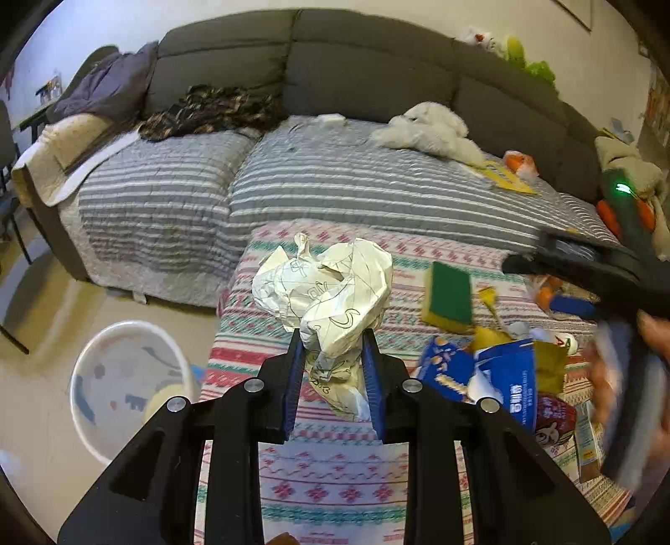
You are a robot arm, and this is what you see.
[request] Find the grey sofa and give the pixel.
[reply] (335,63)
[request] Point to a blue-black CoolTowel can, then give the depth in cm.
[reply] I can't spot any blue-black CoolTowel can.
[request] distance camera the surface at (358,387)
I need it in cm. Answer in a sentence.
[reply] Seen from the camera, the surface at (358,387) lies at a depth of 12.5 centimeters.
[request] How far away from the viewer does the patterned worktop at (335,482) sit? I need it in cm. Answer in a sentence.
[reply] Looking through the camera, the patterned worktop at (335,482) is about 16.6 centimeters away.
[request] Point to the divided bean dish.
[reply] This image doesn't seem to have a divided bean dish in it.
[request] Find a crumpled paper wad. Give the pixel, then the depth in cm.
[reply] (331,294), 12.7 centimeters
